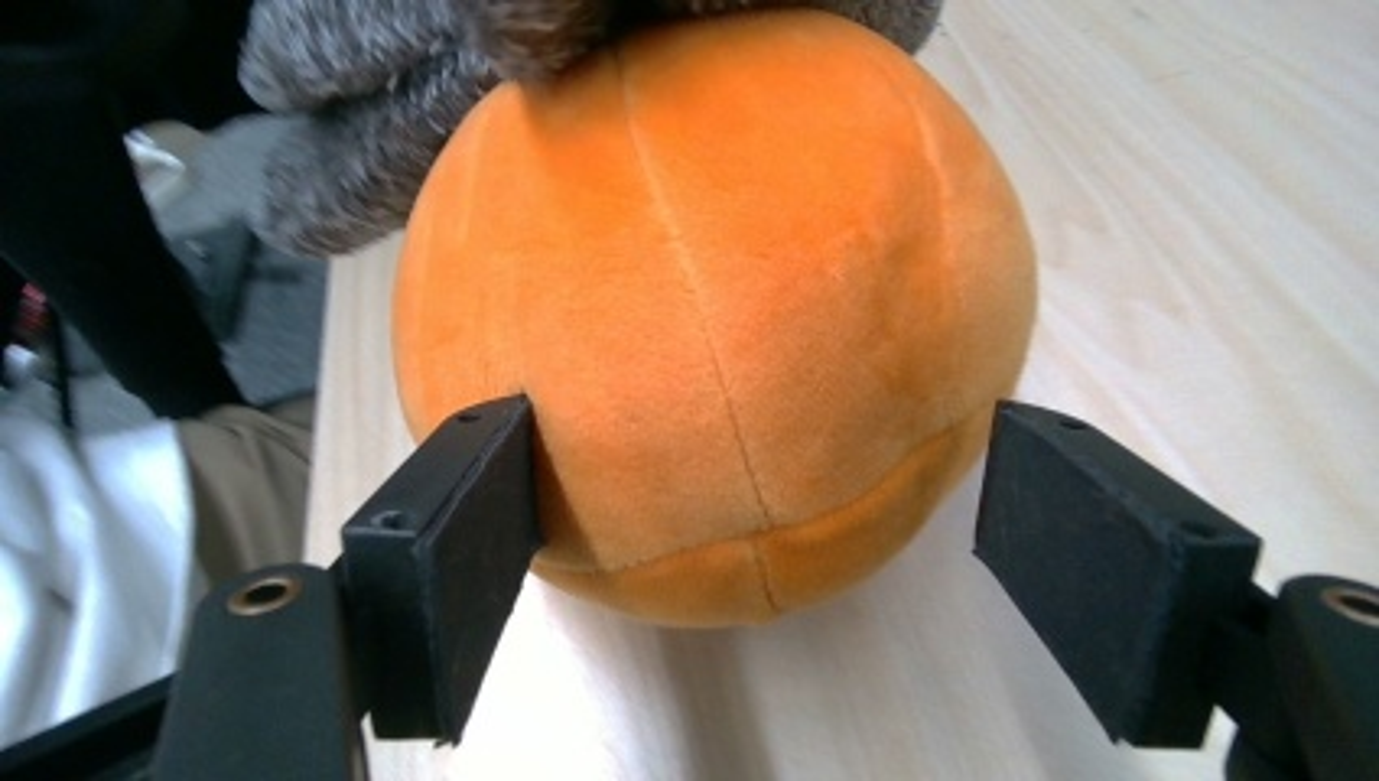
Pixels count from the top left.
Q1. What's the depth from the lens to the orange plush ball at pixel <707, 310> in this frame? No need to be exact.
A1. 10cm.

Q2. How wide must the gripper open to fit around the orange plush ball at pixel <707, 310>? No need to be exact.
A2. 10cm.

